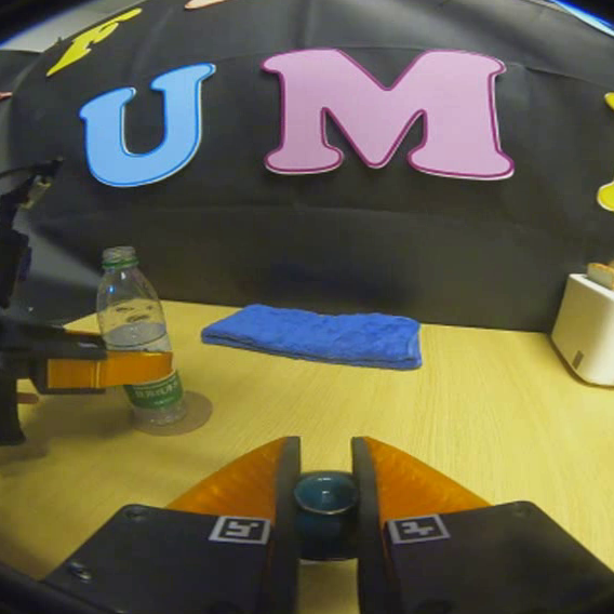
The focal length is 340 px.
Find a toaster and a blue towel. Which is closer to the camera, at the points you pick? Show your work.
Toaster: at (612, 329), depth ≈ 34.4 cm
Blue towel: at (316, 336), depth ≈ 54.8 cm
Comparison: 34.4 < 54.8
Answer: toaster
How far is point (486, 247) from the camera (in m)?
0.522
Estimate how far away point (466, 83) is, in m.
0.387
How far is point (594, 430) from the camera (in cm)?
29.8
